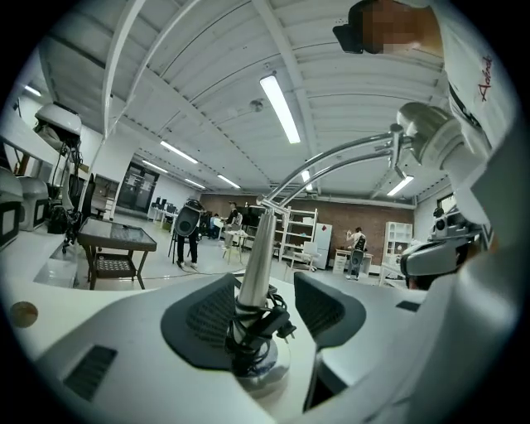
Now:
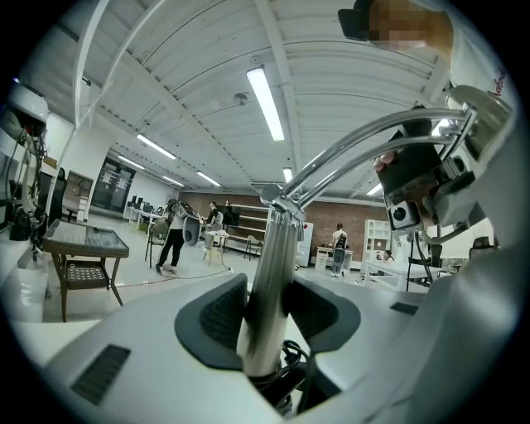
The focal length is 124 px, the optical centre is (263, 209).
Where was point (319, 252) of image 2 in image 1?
[337, 254]
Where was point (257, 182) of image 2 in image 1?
[275, 184]
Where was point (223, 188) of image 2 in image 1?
[242, 190]
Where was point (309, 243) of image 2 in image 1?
[327, 245]
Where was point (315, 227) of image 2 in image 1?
[334, 229]
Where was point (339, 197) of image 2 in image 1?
[359, 198]
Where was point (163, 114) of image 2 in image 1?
[184, 122]
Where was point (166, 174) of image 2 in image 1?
[188, 177]
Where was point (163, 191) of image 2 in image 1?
[185, 193]
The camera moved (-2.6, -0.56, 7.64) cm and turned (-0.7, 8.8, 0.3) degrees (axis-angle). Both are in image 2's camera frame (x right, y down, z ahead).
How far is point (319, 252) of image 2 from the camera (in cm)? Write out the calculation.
In image 1: (337, 254)
Lens distortion: too large to triangulate
Depth ≈ 396.1 cm
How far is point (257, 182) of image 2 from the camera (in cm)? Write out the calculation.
In image 1: (275, 184)
Lens distortion: small
With the camera's turn undone = (275, 184) rotated by (0.7, -8.8, -0.3) degrees = (256, 182)
Parallax in x = 256 − 257 = -1 px, too small to triangulate
Depth ≈ 473.3 cm
